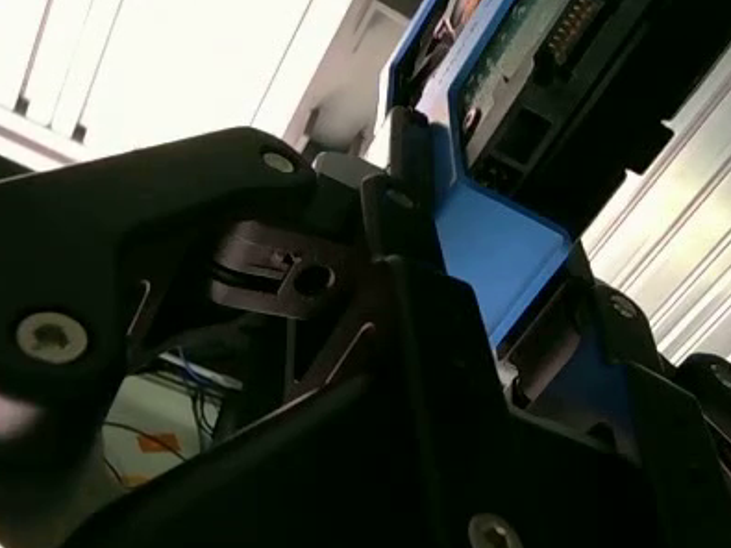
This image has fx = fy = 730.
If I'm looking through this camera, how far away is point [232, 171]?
105 mm
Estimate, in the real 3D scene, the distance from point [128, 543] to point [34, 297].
27 mm
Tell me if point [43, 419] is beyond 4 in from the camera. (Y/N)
N
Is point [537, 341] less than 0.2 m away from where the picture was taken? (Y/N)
Y
